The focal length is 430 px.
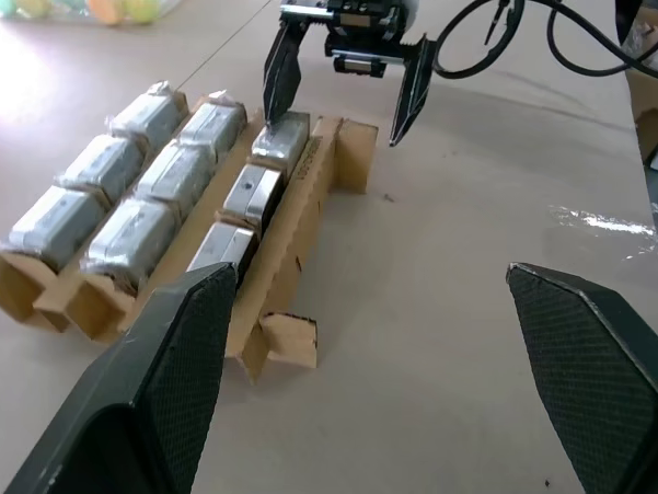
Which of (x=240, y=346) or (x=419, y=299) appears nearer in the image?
(x=240, y=346)

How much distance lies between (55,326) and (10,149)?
0.583ft

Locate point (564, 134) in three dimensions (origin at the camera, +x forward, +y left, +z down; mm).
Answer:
(343, -189, -91)

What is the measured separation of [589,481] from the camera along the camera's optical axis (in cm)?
7.1

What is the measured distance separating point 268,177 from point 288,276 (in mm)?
57

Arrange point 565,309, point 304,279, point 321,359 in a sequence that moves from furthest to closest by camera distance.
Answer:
point 304,279 → point 321,359 → point 565,309

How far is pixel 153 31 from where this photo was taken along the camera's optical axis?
0.440 m

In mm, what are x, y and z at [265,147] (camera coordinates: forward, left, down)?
(255, 37, -59)

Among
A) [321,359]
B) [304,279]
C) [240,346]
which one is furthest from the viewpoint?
[304,279]

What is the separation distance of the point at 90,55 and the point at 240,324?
1.173 feet

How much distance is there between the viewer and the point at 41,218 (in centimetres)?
21.1

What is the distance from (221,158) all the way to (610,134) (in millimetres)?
306

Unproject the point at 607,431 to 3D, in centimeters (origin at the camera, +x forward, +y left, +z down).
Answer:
(6.7, -4.4, 2.9)

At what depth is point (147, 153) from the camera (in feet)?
0.860

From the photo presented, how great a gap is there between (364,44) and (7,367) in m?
0.270

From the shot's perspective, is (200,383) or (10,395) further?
(10,395)

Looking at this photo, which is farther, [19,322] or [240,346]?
[19,322]

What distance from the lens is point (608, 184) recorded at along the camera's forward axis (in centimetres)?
30.5

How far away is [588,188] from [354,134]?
0.174 metres

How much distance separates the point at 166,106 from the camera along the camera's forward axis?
0.920 feet

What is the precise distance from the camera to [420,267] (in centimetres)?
25.6

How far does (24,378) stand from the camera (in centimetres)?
20.6

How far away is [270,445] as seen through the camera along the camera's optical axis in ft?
0.619
